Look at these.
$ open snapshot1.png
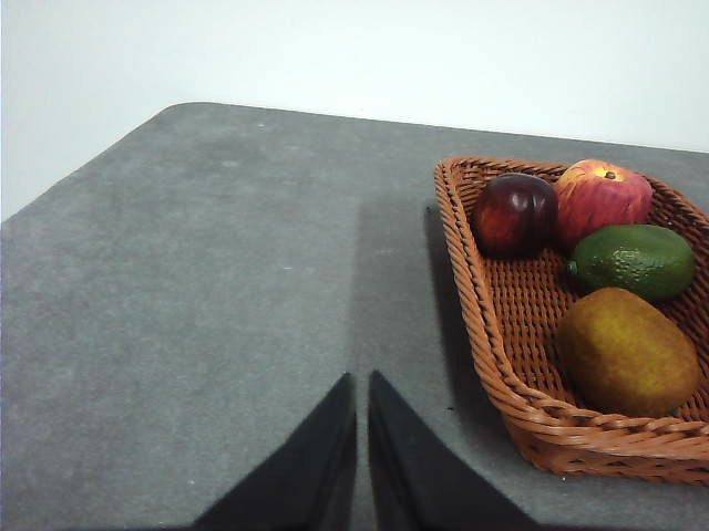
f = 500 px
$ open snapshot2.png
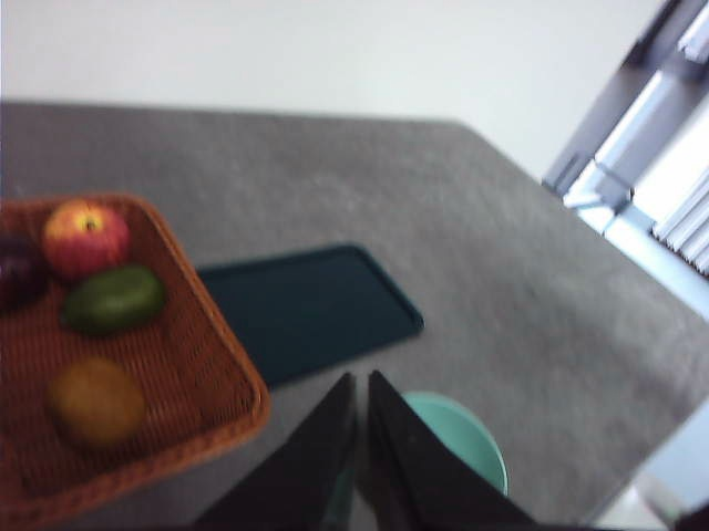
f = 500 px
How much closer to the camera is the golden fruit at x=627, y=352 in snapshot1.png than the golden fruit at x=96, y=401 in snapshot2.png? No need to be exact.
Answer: 10 cm
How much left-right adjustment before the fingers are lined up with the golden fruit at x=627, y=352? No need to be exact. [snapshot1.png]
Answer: 13 cm right
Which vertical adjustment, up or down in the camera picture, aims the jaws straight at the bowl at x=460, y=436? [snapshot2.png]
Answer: down
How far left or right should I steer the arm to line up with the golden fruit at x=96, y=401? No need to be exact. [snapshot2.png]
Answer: 18 cm left
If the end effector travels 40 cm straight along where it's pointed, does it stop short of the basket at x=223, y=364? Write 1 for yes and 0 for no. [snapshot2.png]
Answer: 0
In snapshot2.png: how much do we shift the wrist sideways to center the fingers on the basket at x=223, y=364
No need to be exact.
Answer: 12 cm left
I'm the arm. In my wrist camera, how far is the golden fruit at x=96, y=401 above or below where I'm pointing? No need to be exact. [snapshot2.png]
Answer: 14 cm down
